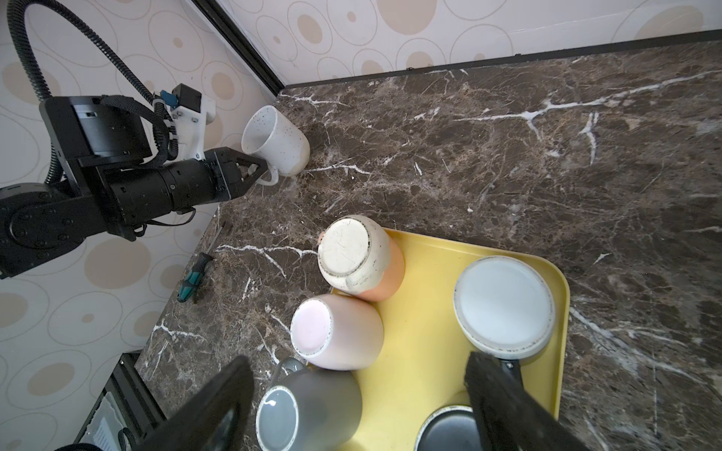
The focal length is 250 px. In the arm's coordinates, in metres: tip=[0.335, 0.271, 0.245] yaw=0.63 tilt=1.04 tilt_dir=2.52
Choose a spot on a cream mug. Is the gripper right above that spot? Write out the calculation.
Cream mug: at (272, 139)
Where the gripper would land: (455, 366)
Gap right in the picture ≈ -0.211 m
Gap up in the picture ≈ 0.301 m
Picture right, in the arm's axes = (cos(yaw), sin(yaw)) = (cos(0.63), sin(0.63)) = (0.808, 0.589)
Picture up, in the arm's axes = (-sin(yaw), cos(yaw)) = (-0.589, 0.808)
Move = gap right × picture right + gap up × picture up = -0.211 × (0.808, 0.589) + 0.301 × (-0.589, 0.808) = (-0.348, 0.119) m
Target = tip + move = (0.335, 0.271) + (-0.348, 0.119) = (-0.013, 0.390) m
Length of the move = √((-0.348)² + 0.119²) = 0.368 m
Lined up (within 0.02 m)? 0.368 ≥ 0.02, so no
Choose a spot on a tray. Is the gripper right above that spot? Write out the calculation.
Tray: at (412, 382)
Where the gripper would land: (455, 366)
Gap right in the picture ≈ -0.051 m
Gap up in the picture ≈ -0.015 m
Picture right, in the arm's axes = (cos(yaw), sin(yaw)) = (cos(0.63), sin(0.63)) = (0.808, 0.589)
Picture up, in the arm's axes = (-sin(yaw), cos(yaw)) = (-0.589, 0.808)
Move = gap right × picture right + gap up × picture up = -0.051 × (0.808, 0.589) + (-0.015) × (-0.589, 0.808) = (-0.032, -0.042) m
Target = tip + move = (0.335, 0.271) + (-0.032, -0.042) = (0.303, 0.229) m
Length of the move = √((-0.032)² + (-0.042)²) = 0.053 m
Lined up (within 0.02 m)? 0.053 ≥ 0.02, so no
